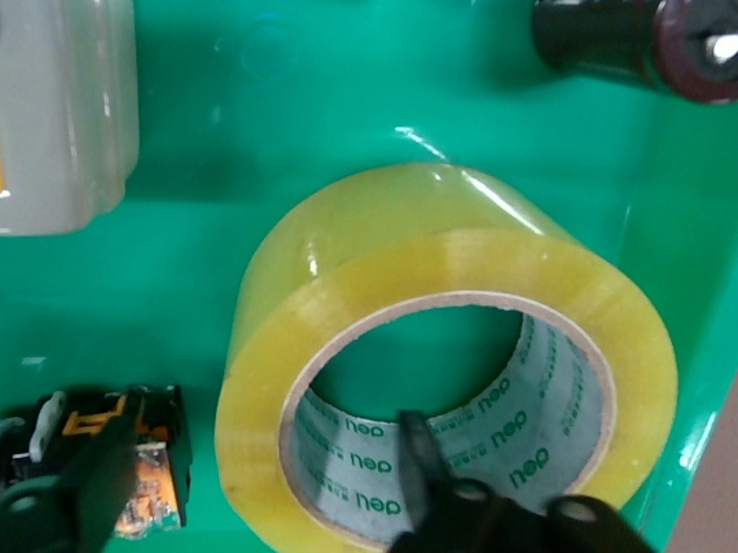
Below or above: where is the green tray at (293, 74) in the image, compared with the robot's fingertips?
above
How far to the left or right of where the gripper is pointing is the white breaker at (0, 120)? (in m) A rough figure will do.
0.04 metres to the left
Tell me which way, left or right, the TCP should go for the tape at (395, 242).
right
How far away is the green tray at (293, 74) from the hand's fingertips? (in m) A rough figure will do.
0.11 metres
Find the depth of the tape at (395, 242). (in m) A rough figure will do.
0.11 metres
